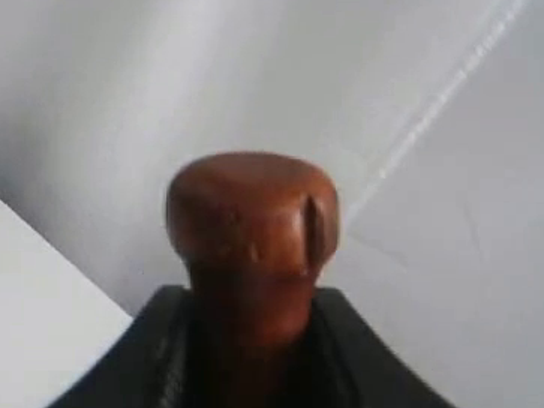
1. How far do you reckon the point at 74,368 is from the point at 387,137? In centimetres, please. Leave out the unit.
29.2
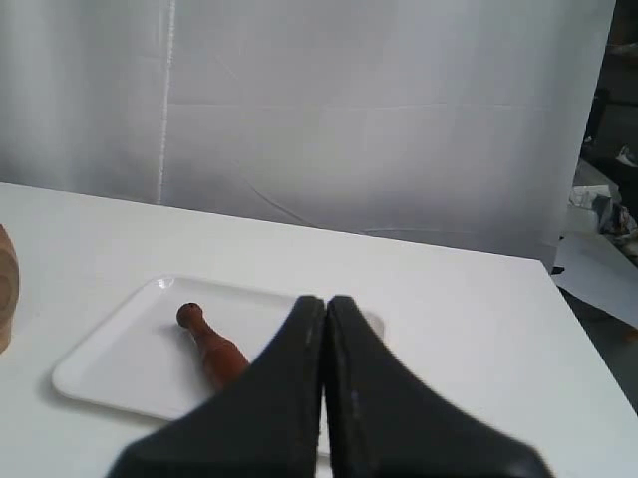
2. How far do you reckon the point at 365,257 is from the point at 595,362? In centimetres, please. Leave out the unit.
28.7
